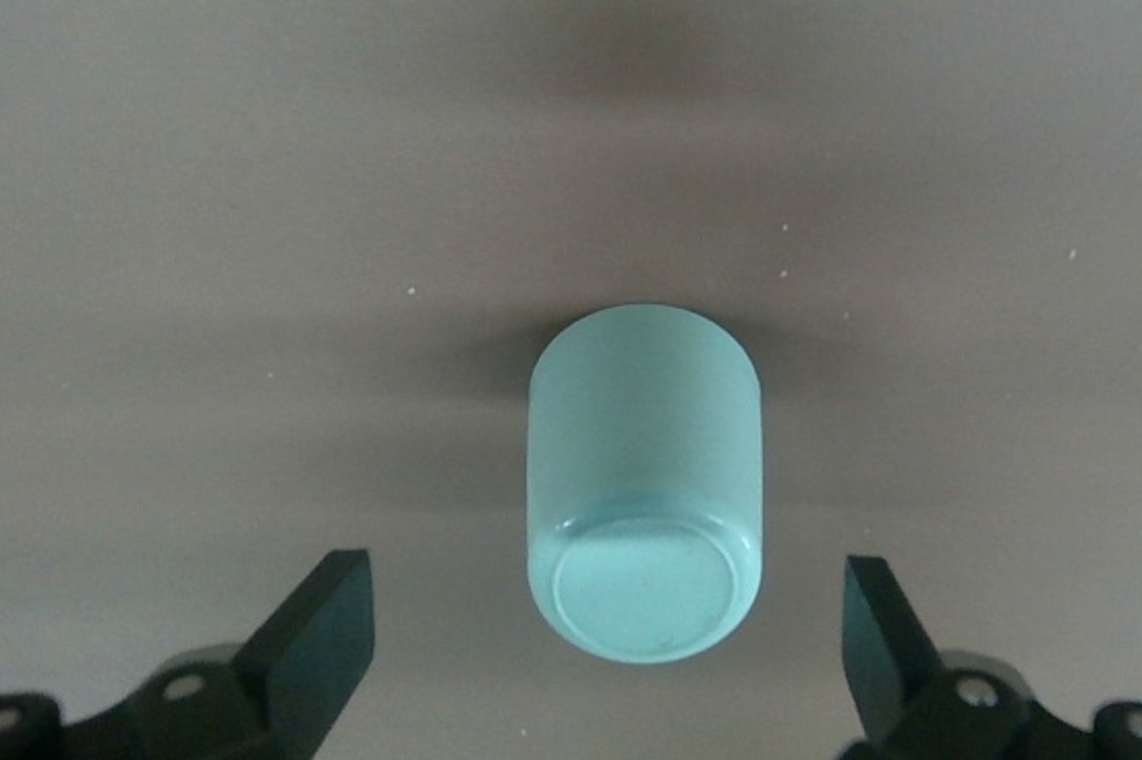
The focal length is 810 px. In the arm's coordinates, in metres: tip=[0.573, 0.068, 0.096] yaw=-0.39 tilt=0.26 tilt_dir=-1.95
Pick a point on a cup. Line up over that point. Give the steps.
Cup: at (645, 477)
Going straight down, the gripper lands at: (619, 514)
Offset right in the picture ≈ 0.006 m
Offset up in the picture ≈ 0.004 m
Picture right, in the arm's axes = (cos(yaw), sin(yaw)) = (cos(-0.39), sin(-0.39)) = (0.925, -0.380)
Picture up, in the arm's axes = (-sin(yaw), cos(yaw)) = (0.380, 0.925)
Move = offset right · picture right + offset up · picture up = 0.006 · (0.925, -0.380) + 0.004 · (0.380, 0.925) = (0.007, 0.001) m
New position = tip + move = (0.573, 0.068) + (0.007, 0.001) = (0.580, 0.069) m
Length of the move = √(0.007² + 0.001²) = 0.007 m
Already lined up (within 0.02 m)? 0.007 < 0.02, so yes
